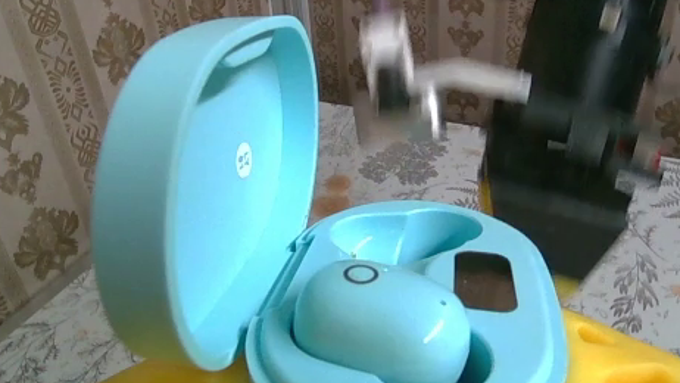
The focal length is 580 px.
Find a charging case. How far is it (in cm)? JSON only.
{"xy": [205, 251], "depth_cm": 8.3}
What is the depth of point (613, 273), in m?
0.51
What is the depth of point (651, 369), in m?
0.07
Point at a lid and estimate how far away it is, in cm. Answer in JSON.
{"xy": [234, 206], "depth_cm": 9.4}
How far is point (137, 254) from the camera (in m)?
0.06
